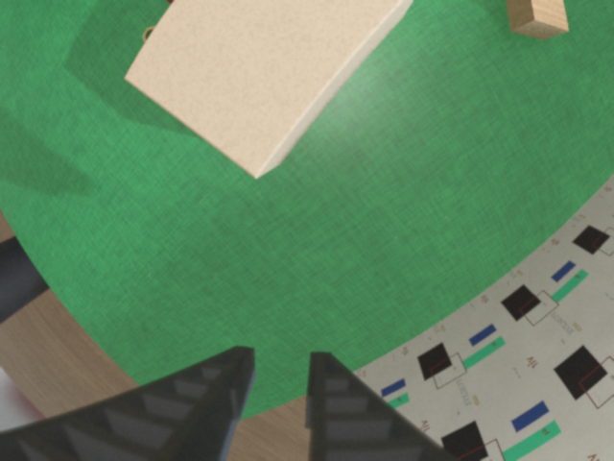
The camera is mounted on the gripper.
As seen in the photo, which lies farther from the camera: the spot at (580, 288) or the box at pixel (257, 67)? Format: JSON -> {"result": "spot at (580, 288)"}
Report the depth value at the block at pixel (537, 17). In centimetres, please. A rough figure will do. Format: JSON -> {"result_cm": 9}
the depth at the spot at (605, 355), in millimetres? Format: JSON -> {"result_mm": 192}
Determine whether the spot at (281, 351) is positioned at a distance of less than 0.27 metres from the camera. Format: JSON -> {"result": true}
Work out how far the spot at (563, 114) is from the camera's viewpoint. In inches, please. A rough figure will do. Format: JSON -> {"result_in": 5}
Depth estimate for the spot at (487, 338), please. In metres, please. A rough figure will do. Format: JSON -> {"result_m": 0.36}
